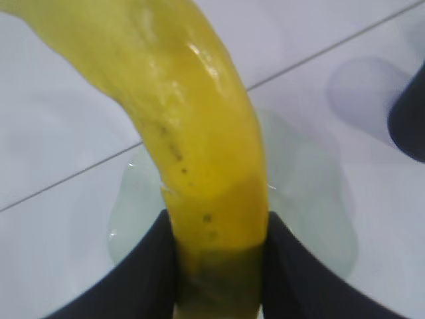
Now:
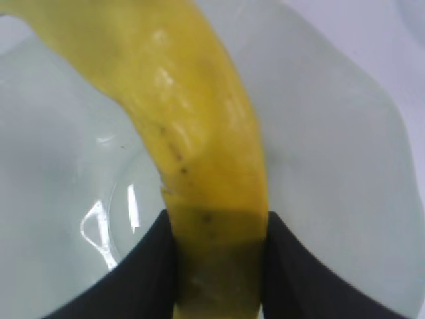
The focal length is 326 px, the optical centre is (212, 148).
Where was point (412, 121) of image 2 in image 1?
[351, 175]
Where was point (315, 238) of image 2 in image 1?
hidden
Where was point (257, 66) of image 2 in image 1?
hidden
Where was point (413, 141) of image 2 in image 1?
[354, 187]
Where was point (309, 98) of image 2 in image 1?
[280, 172]
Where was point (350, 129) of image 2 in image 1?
[309, 186]
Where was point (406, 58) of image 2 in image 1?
[339, 138]
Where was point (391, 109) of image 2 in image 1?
[336, 170]
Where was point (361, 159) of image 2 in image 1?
[319, 203]
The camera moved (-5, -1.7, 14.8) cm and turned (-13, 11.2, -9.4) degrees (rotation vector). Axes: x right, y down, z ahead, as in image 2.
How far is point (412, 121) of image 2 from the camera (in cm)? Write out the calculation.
Same point in image 1: (351, 175)
Lens distortion: small
Without the rotation = (351, 175) rotated by (13, -11.2, 9.4) degrees = (281, 117)
Parallax in x = 281 - 412 = -131 px
Pixels from centre = 281 - 212 = 69 px
Depth = (focal length * move right - pixels from centre * move ahead) / parallax = (326 * (-5) - 69 * 14.8) / (-131) = (-1630 - 1021.2) / (-131) = -2651.2 / (-131) = 20.2 cm
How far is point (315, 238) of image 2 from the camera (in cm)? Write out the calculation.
Same point in image 1: hidden, so can't triangulate
Estimated depth: about 18.9 cm
